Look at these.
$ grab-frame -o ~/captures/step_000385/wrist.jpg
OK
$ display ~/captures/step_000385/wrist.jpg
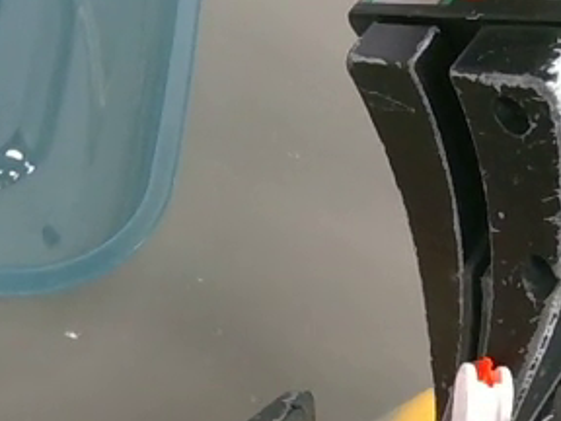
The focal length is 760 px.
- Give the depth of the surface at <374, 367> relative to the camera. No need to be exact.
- ~18 inches
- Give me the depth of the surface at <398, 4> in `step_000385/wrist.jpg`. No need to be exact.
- ~6 inches
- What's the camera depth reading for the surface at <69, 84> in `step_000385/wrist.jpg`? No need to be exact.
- ~20 inches
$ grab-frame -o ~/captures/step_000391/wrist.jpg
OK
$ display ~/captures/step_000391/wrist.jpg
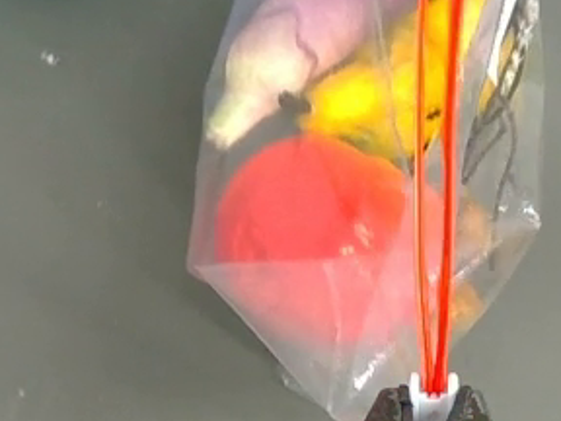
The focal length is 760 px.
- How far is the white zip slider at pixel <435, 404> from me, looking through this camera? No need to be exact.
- ~5 inches
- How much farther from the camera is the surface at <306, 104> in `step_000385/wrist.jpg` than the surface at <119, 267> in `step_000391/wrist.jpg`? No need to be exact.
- 8 inches
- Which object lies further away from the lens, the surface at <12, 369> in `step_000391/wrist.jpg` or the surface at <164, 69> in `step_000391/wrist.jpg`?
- The surface at <164, 69> in `step_000391/wrist.jpg`
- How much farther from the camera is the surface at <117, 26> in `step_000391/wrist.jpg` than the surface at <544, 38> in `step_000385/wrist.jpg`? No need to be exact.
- 10 inches
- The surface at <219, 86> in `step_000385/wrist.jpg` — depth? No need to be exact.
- ~21 inches
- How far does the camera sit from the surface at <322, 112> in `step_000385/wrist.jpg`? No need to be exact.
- ~22 inches
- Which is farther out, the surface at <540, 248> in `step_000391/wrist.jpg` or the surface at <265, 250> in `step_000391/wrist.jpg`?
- The surface at <540, 248> in `step_000391/wrist.jpg`
